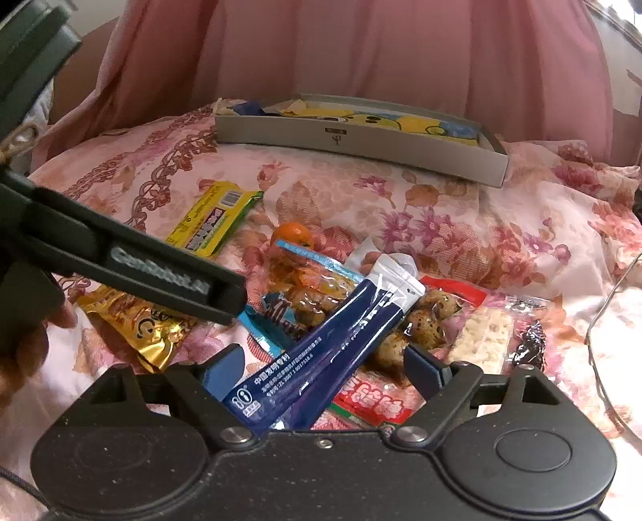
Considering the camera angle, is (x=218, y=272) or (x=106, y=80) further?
(x=106, y=80)

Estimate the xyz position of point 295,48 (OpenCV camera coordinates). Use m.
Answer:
(-0.061, -0.499, 0.516)

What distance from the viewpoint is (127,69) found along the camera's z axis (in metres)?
0.391

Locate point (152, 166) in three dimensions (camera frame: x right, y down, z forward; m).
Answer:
(-0.202, -0.131, 0.297)

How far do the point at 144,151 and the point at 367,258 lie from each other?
12.88 inches

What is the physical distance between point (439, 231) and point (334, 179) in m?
0.113

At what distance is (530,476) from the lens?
0.120 feet

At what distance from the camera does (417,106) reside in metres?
0.549

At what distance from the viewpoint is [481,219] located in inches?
10.24

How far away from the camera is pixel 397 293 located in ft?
0.691

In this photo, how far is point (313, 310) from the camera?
0.195 metres

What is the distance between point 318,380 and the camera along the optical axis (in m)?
0.154

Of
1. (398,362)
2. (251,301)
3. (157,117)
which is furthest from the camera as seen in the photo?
(157,117)

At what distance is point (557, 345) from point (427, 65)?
22.15 inches

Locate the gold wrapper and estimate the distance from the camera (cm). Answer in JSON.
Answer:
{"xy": [137, 321], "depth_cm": 17.4}

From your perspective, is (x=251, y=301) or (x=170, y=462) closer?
(x=170, y=462)

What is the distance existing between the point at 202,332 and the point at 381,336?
0.118 m

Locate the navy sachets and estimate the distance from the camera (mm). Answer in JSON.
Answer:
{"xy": [333, 345], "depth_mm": 169}

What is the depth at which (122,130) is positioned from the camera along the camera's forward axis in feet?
1.561
